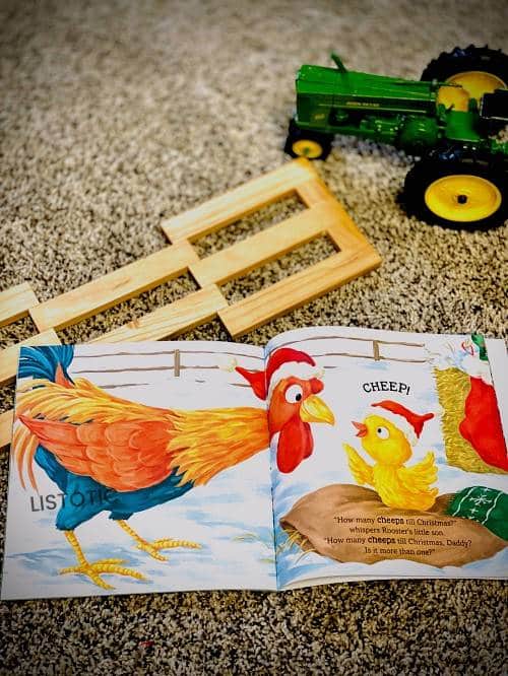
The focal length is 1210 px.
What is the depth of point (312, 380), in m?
0.885
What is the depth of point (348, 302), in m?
0.949
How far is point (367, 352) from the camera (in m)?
0.904
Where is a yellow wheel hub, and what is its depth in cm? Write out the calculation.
Location: (462, 198)
Edges: (425, 196), (501, 199)
Size in the image = √((501 - 425)² + (199 - 196)²) = 76 px
Real size ≈ 6.1 cm
Distance = focal length × real size / size in the image = 1210 × 6.1 / 76 = 97.1 cm
